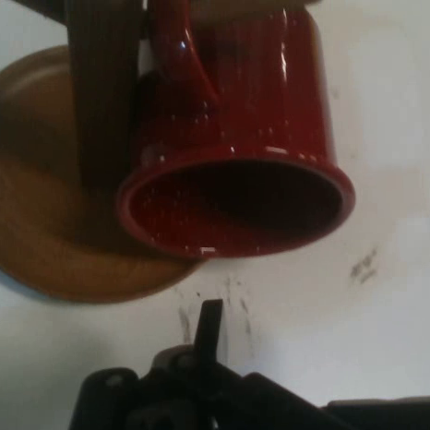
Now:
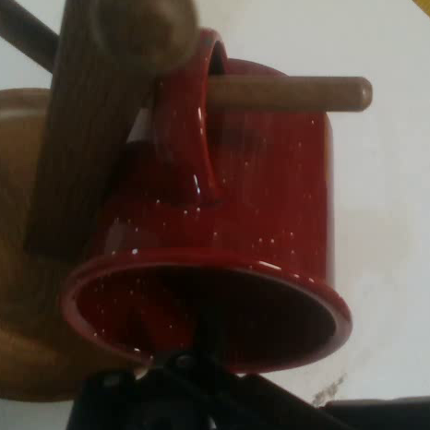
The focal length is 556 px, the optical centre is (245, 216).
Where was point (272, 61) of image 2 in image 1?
out of view
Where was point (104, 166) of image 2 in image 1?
[125, 97]
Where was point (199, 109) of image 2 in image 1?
[186, 29]
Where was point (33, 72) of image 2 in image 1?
[51, 32]
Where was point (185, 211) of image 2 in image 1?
[196, 120]
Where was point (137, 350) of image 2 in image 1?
[186, 247]
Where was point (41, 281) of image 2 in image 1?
[102, 209]
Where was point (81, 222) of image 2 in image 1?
[120, 151]
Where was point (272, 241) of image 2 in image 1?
[271, 130]
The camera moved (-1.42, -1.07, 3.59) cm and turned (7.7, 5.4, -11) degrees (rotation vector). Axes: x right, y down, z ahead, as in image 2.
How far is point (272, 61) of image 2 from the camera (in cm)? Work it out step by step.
Same point in image 1: out of view, so can't triangulate
Depth ≈ 36.1 cm
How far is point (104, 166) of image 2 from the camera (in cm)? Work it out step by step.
Same point in image 1: (125, 97)
Lens distortion: small
Corrected for the turn = (125, 97) rotated by (-7.7, -5.4, 11) degrees = (91, 146)
Disparity in y = 146 − 166 = -20 px
Pixels from centre = 146 − 216 = -70 px
Depth = (focal length × move down − pixels from centre × move ahead) / disparity = (556 × (-1.07) − (-70) × 3.59) / (-20) = (-594.92 − (-251.3)) / (-20) = -343.62 / (-20) = 17.2 cm
